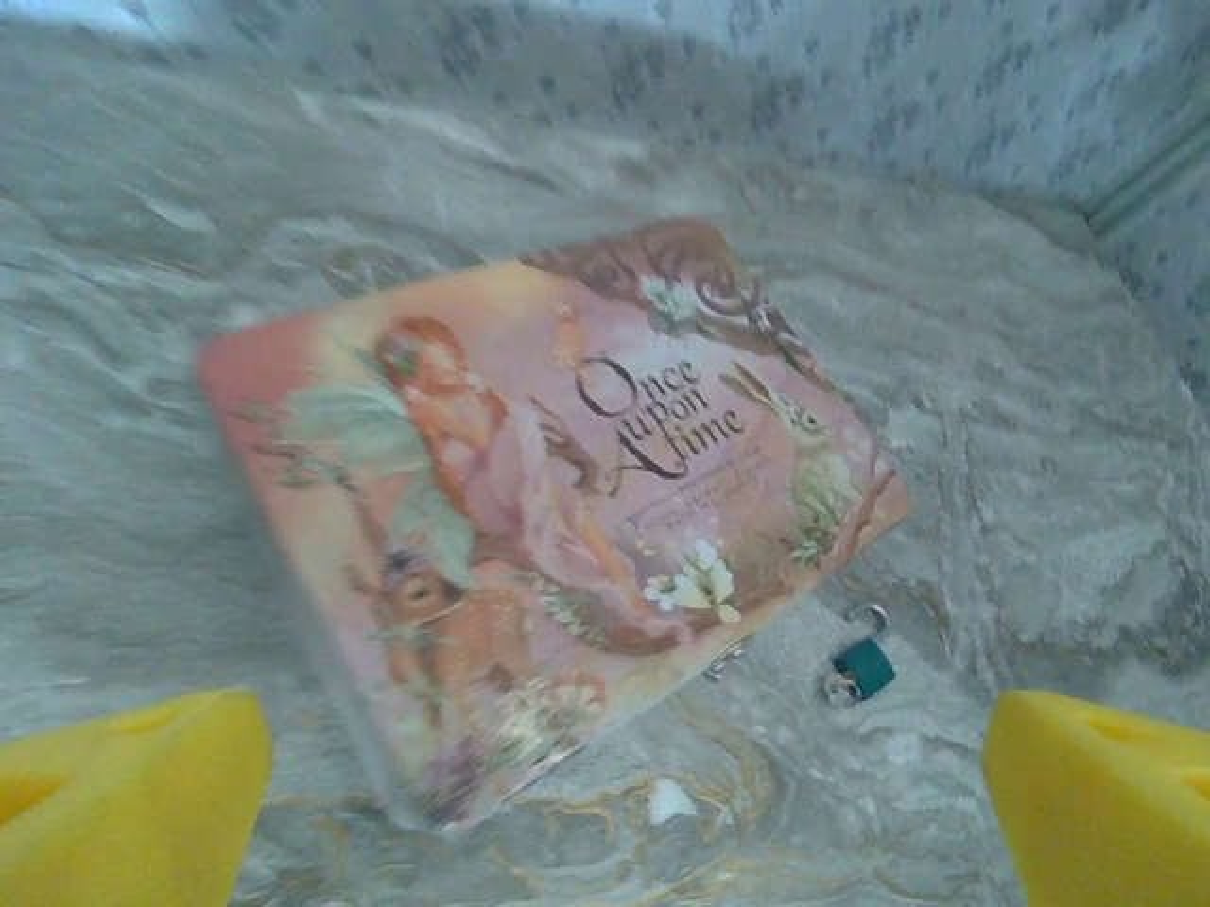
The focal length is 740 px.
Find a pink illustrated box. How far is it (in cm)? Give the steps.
Location: (549, 473)
Opposite edges: (473, 270), (667, 695)
Size in pixels = sqrt((667 - 473)^2 + (695 - 270)^2) = 467 px
True size ≈ 18.0 cm
Depth = focal length * true size / size in pixels = 740 * 18.0 / 467 = 28.5 cm
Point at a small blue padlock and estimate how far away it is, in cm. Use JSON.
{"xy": [863, 671], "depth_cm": 37.1}
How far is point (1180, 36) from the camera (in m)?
0.58
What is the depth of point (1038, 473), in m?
0.51
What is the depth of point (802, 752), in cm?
35.0
